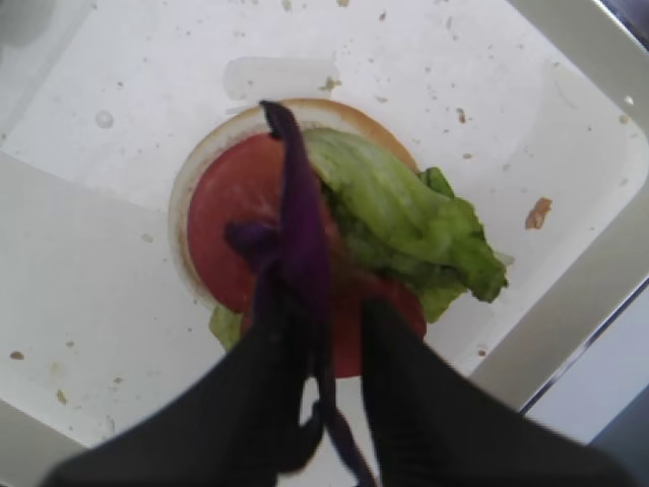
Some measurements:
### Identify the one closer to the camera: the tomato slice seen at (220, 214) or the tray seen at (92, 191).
the tomato slice

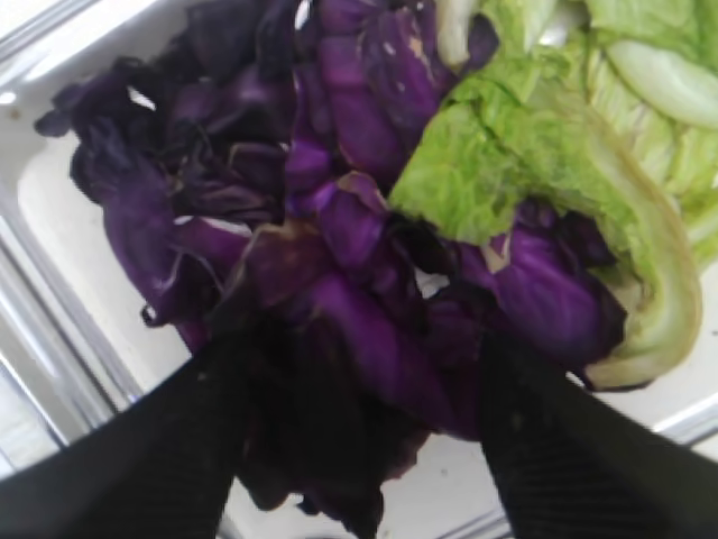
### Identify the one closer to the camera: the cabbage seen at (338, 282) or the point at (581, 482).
the point at (581, 482)

